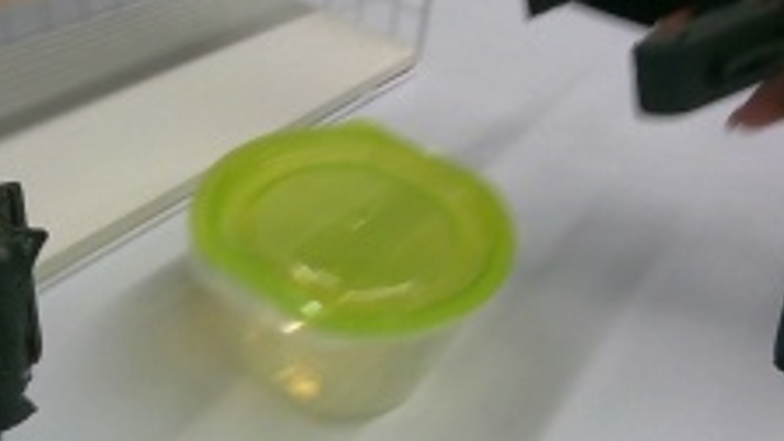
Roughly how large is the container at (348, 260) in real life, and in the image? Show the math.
True span ≈ 9.9 cm
Opposite edges: (245, 353), (424, 151)
Span in the image = √((424 - 245)² + (353 - 151)²) = 270 px
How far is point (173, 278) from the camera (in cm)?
30.5
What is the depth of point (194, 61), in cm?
42.3
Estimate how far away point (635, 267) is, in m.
0.35
